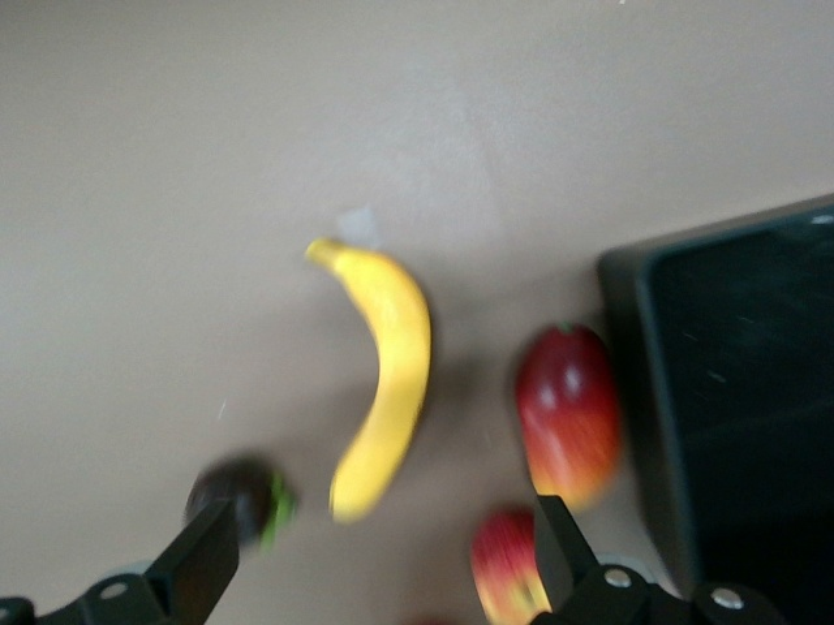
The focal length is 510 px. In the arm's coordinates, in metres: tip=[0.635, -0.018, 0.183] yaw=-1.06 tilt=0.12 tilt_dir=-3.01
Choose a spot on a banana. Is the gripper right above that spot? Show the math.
Banana: pixel (385, 378)
Where the gripper would land: (415, 368)
Offset right in the image ≈ -0.021 m
Offset up in the image ≈ -0.008 m
Image right, in the arm's axes = (cos(yaw), sin(yaw)) = (cos(-1.06), sin(-1.06)) = (0.489, -0.872)
Image up, in the arm's axes = (-sin(yaw), cos(yaw)) = (0.872, 0.489)
Move = offset right × image right + offset up × image up = -0.021 × (0.489, -0.872) + (-0.008) × (0.872, 0.489) = (-0.017, 0.014) m
Goal = tip + move = (0.635, -0.018) + (-0.017, 0.014) = (0.618, -0.004) m
Distance to move = √((-0.017)² + 0.014²) = 0.022 m
Lined up (within 0.02 m)? 0.022 ≥ 0.02, so no
